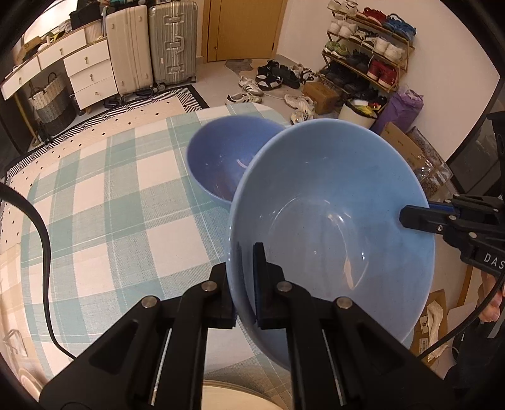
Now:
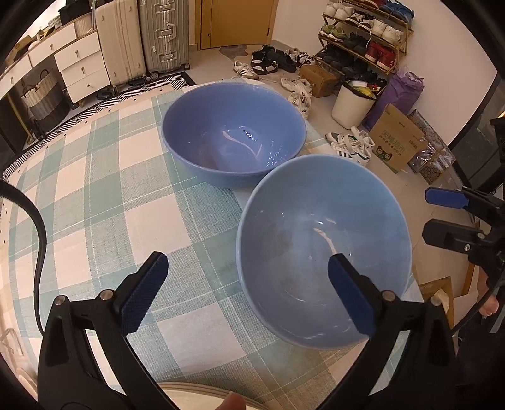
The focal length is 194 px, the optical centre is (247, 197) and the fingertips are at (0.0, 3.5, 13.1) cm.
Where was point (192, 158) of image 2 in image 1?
[209, 186]
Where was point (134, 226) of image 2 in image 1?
[156, 243]
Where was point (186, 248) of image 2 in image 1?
[204, 264]
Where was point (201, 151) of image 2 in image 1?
[217, 178]
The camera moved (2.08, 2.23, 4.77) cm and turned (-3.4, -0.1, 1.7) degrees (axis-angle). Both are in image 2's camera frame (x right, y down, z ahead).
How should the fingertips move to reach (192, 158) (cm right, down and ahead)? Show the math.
In image 1: (209, 186)
Lens distortion: too large to triangulate
Depth: about 31.0 cm
Right of the camera: about -9.2 cm
Down from the camera: about -6.6 cm
Offset = (right, down, depth) - fingertips = (-9.2, -6.6, 31.0) - (0.0, 3.5, 13.1) = (-9.2, -10.1, 17.9) cm
Between the fingers? no
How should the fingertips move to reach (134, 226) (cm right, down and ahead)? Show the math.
In image 1: (156, 243)
Lens distortion: too large to triangulate
Depth: about 26.9 cm
Right of the camera: about -17.9 cm
Down from the camera: about 4.6 cm
Offset = (right, down, depth) - fingertips = (-17.9, 4.6, 26.9) - (0.0, 3.5, 13.1) = (-17.9, 1.1, 13.8) cm
Between the fingers? no
